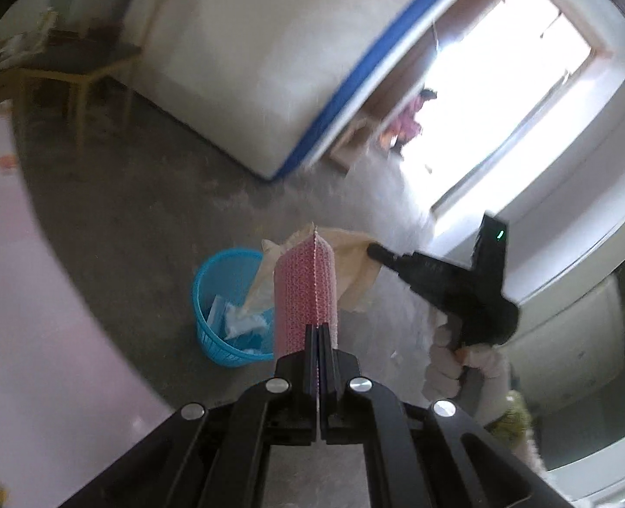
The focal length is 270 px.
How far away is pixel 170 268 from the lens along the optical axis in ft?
2.26

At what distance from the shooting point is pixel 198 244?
2.595 ft

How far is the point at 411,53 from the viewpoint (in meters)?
1.58

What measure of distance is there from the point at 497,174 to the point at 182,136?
206.0 centimetres

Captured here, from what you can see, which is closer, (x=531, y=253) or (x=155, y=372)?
(x=155, y=372)

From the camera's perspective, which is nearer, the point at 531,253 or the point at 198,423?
the point at 198,423

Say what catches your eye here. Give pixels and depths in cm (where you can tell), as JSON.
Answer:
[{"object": "pink table", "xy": [30, 281]}, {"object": "folded pink textured sheet", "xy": [305, 294], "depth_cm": 13.3}, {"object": "blue mesh trash basket", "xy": [208, 298]}]

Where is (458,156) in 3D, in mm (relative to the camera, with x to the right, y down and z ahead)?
(1493, -1026, 2341)

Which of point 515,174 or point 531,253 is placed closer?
point 531,253

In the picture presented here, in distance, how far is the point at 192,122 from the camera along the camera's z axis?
3.487 feet

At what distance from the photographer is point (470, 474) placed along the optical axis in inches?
1.46

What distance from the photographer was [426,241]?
179.7 cm

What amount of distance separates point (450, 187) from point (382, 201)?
1033mm

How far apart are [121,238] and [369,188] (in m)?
1.52

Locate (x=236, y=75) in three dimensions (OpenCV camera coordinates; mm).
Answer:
(-309, -738, 891)

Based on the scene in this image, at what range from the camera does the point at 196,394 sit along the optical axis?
1.750ft

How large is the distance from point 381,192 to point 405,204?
28.8cm

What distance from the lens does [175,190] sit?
2.798 ft
